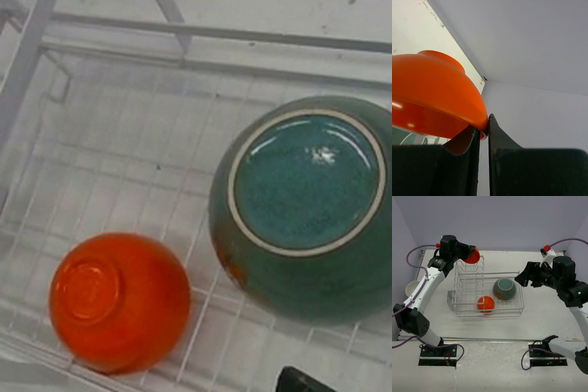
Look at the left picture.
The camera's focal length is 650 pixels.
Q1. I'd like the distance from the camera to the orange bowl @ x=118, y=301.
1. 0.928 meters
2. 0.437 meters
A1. 2. 0.437 meters

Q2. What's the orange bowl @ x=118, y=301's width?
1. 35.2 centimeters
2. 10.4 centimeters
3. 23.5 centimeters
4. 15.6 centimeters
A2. 2. 10.4 centimeters

